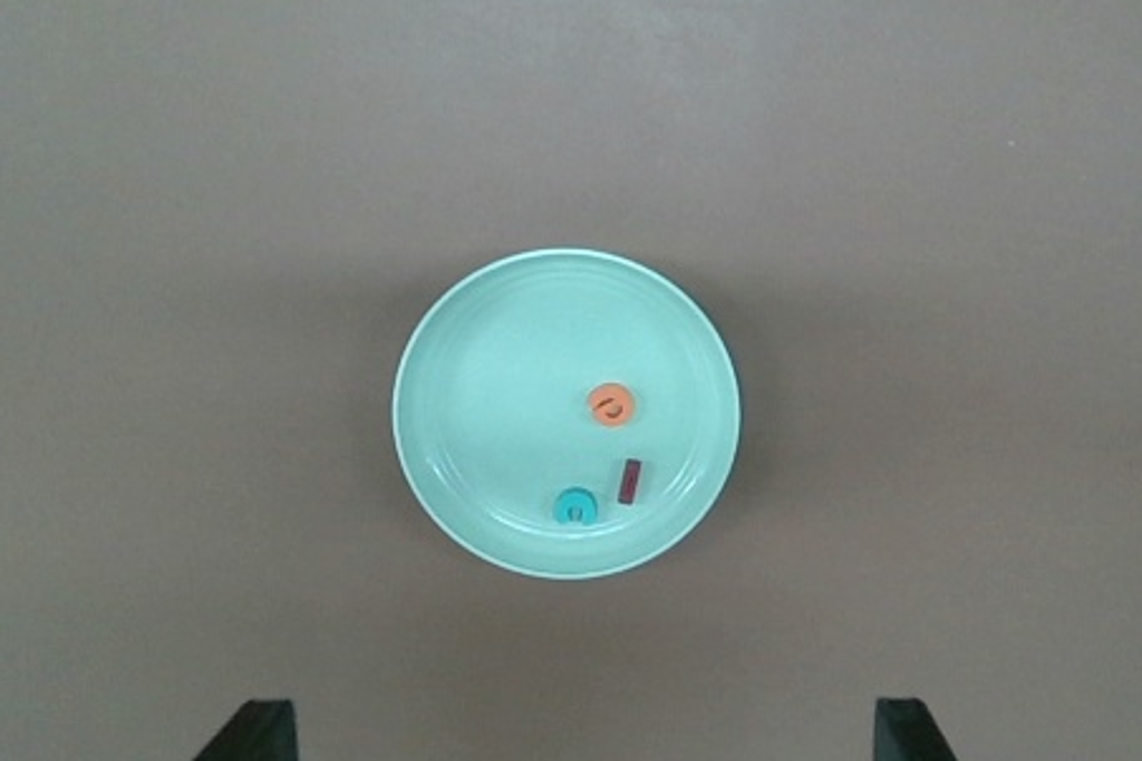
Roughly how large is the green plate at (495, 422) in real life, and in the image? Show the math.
Real size ≈ 19.8 cm
Edge pixels: (394, 414), (739, 414)
Size in pixels = 739 − 394 = 345 px
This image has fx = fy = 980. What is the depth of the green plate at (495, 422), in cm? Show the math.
Distance = focal length × real size ÷ size in pixels = 980 × 19.8 ÷ 345 = 56.2 cm
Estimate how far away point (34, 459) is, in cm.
57.5
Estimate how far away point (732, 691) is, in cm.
63.1
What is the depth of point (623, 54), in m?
0.538
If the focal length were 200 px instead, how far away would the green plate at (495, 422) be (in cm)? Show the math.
Distance = focal length × real size ÷ size in pixels = 200 × 19.8 ÷ 345 = 11.5 cm
